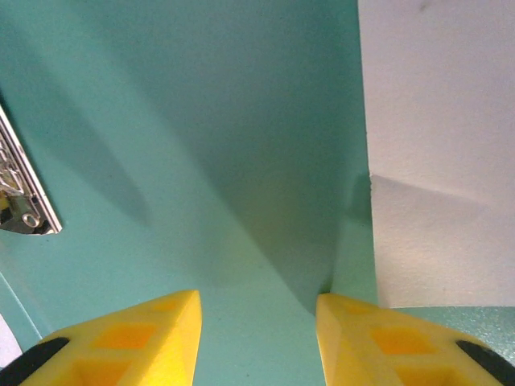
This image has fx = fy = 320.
the clip seen at (20,193) camera distance ... 0.102 m
sideways and up-down end effector shift to the clip seen at (20,193) ... 0.078 m left / 0.026 m up
